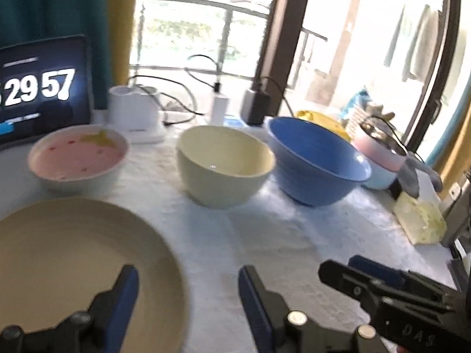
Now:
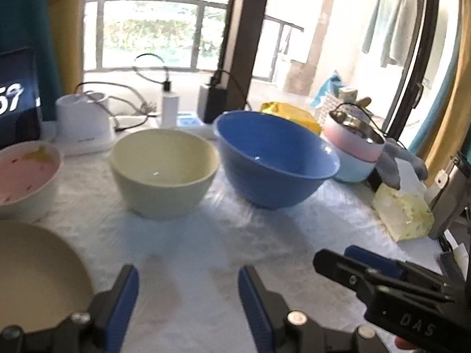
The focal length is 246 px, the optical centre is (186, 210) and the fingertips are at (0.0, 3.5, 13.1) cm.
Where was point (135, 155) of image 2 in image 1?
[199, 146]
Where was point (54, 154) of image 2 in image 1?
[117, 138]
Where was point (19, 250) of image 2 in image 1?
[86, 227]
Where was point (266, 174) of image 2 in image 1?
[313, 173]
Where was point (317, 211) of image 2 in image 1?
[347, 212]
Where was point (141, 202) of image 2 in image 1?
[201, 190]
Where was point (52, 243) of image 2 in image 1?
[126, 220]
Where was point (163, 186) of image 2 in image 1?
[231, 175]
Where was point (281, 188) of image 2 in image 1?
[323, 188]
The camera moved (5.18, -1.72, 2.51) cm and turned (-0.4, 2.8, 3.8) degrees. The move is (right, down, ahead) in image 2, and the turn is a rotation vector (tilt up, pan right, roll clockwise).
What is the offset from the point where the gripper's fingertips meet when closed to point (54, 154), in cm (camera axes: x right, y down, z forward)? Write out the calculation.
Match in image 1: (117, 138)
Lens distortion: too large to triangulate
Estimated depth: about 25.8 cm
Right of the camera: about -15.8 cm
Down from the camera: about -6.8 cm
From the fingertips = (right, down, depth) - fingertips = (-15.8, -6.8, 25.8) - (0.0, 3.5, 13.1) = (-15.8, -10.3, 12.7) cm
Is that point where the fingertips would close? no
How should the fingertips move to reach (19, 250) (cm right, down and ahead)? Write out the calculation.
Match in image 1: (86, 227)
Lens distortion: too large to triangulate
Estimated depth: about 19.2 cm
Right of the camera: about -15.8 cm
Down from the camera: about 3.8 cm
From the fingertips = (right, down, depth) - fingertips = (-15.8, 3.8, 19.2) - (0.0, 3.5, 13.1) = (-15.8, 0.3, 6.1) cm
Is that point where the fingertips would close? no
